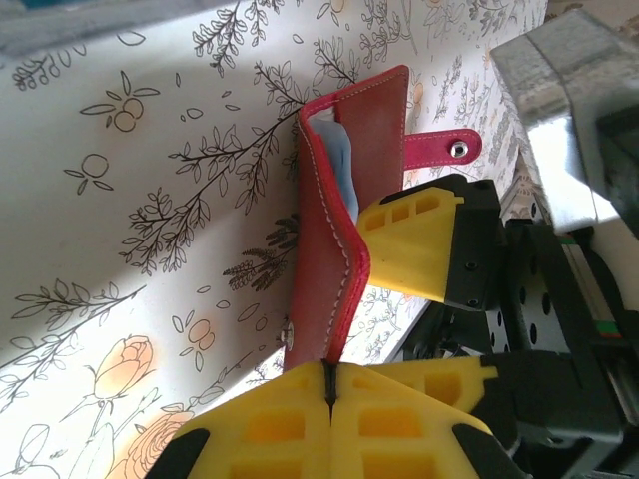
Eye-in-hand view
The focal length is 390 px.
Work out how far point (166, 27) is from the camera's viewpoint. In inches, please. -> About 3.8 in
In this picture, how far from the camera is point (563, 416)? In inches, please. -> About 3.5 in
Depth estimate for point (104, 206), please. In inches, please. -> About 3.7 in
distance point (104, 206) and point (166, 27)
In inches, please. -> About 1.8 in
